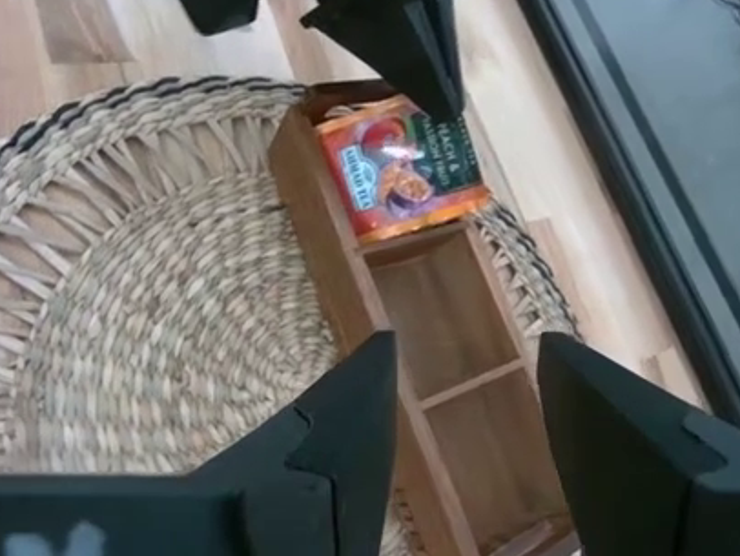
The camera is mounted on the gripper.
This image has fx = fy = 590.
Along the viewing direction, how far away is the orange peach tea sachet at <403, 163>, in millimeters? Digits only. 306
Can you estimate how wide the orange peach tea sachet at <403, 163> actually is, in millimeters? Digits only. 71
